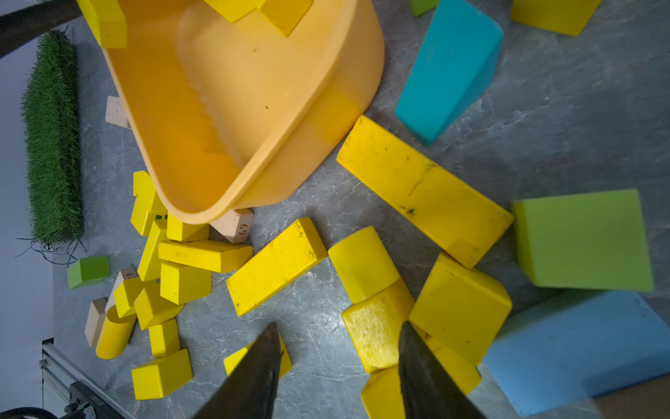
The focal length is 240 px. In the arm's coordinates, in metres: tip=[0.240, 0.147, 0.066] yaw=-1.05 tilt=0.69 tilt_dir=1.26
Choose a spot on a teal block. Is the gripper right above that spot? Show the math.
Teal block: at (449, 65)
Going straight down, the gripper lands at: (363, 313)
Offset right in the image ≈ 0.039 m
Offset up in the image ≈ 0.107 m
Image right, in the arm's axes = (cos(yaw), sin(yaw)) = (cos(-1.05), sin(-1.05)) = (0.498, -0.867)
Image up, in the arm's axes = (-sin(yaw), cos(yaw)) = (0.867, 0.498)
Move = offset right × image right + offset up × image up = 0.039 × (0.498, -0.867) + 0.107 × (0.867, 0.498) = (0.112, 0.019) m
New position = tip + move = (0.240, 0.147) + (0.112, 0.019) = (0.352, 0.166) m
Length of the move = √(0.112² + 0.019²) = 0.114 m
Lined up (within 0.02 m)? 0.114 ≥ 0.02, so no
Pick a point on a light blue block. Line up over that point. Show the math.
Light blue block: at (580, 345)
Going straight down, the gripper lands at: (363, 313)
Offset right in the image ≈ 0.083 m
Offset up in the image ≈ 0.000 m
Image right, in the arm's axes = (cos(yaw), sin(yaw)) = (cos(-1.05), sin(-1.05)) = (0.498, -0.867)
Image up, in the arm's axes = (-sin(yaw), cos(yaw)) = (0.867, 0.498)
Move = offset right × image right + offset up × image up = 0.083 × (0.498, -0.867) + 0.000 × (0.867, 0.498) = (0.041, -0.072) m
New position = tip + move = (0.240, 0.147) + (0.041, -0.072) = (0.281, 0.075) m
Length of the move = √(0.041² + (-0.072)²) = 0.083 m
Lined up already (within 0.02 m)? 0.083 ≥ 0.02, so no
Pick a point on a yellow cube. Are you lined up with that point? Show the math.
Yellow cube: at (377, 333)
Going straight down, the gripper lands at: (363, 313)
Offset right in the image ≈ 0.007 m
Offset up in the image ≈ -0.008 m
Image right, in the arm's axes = (cos(yaw), sin(yaw)) = (cos(-1.05), sin(-1.05)) = (0.498, -0.867)
Image up, in the arm's axes = (-sin(yaw), cos(yaw)) = (0.867, 0.498)
Move = offset right × image right + offset up × image up = 0.007 × (0.498, -0.867) + (-0.008) × (0.867, 0.498) = (-0.003, -0.010) m
New position = tip + move = (0.240, 0.147) + (-0.003, -0.010) = (0.237, 0.137) m
Length of the move = √((-0.003)² + (-0.010)²) = 0.010 m
Lined up (within 0.02 m)? 0.010 < 0.02, so yes
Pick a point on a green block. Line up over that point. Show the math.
Green block: at (583, 240)
Going straight down, the gripper lands at: (363, 313)
Offset right in the image ≈ 0.080 m
Offset up in the image ≈ 0.039 m
Image right, in the arm's axes = (cos(yaw), sin(yaw)) = (cos(-1.05), sin(-1.05)) = (0.498, -0.867)
Image up, in the arm's axes = (-sin(yaw), cos(yaw)) = (0.867, 0.498)
Move = offset right × image right + offset up × image up = 0.080 × (0.498, -0.867) + 0.039 × (0.867, 0.498) = (0.074, -0.050) m
New position = tip + move = (0.240, 0.147) + (0.074, -0.050) = (0.314, 0.097) m
Length of the move = √(0.074² + (-0.050)²) = 0.089 m
Lined up already (within 0.02 m)? 0.089 ≥ 0.02, so no
